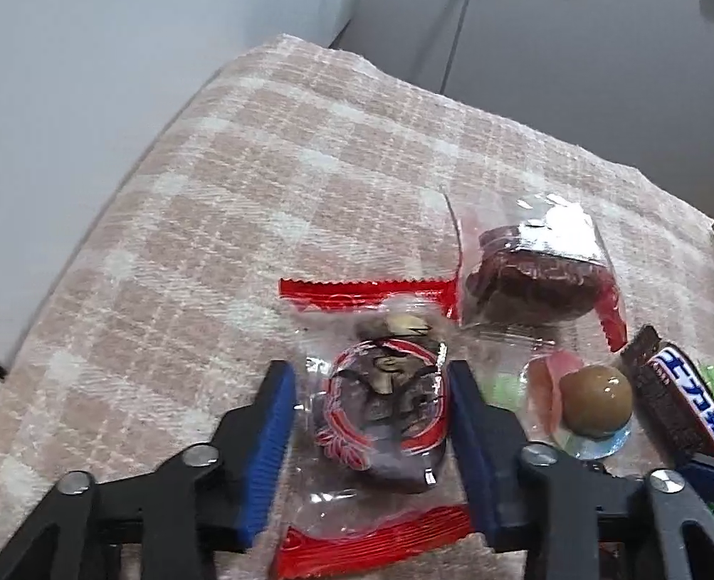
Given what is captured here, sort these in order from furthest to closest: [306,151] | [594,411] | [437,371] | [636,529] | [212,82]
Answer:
[212,82] → [306,151] → [594,411] → [437,371] → [636,529]

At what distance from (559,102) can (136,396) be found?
0.688 metres

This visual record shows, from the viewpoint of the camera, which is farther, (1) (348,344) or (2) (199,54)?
(2) (199,54)

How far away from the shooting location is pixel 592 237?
0.473 feet

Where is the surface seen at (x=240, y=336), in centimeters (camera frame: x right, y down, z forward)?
(-3.6, 1.5, 13.0)

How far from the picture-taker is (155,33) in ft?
0.464

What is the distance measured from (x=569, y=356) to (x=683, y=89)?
653 millimetres

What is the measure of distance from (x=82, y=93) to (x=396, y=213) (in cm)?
12.8

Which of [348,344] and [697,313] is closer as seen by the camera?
[348,344]

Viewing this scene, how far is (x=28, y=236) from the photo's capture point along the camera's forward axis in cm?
11.3

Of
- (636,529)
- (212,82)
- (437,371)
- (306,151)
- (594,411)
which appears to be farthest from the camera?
(212,82)

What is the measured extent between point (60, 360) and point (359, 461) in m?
0.095

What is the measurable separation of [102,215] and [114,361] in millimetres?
64

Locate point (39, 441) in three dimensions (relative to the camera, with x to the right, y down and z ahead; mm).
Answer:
(-92, 46, 97)

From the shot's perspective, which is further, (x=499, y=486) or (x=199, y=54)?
(x=199, y=54)

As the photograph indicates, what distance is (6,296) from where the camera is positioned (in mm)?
108

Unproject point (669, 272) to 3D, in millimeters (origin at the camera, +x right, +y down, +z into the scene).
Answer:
(168, -6, 192)

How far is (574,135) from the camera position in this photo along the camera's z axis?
2.051 feet

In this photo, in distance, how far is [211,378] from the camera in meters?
0.122

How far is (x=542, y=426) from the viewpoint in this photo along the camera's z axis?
0.135m

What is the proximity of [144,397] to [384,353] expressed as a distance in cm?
7.0

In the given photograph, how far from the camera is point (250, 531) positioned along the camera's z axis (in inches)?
2.69

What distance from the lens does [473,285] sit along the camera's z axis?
0.459ft
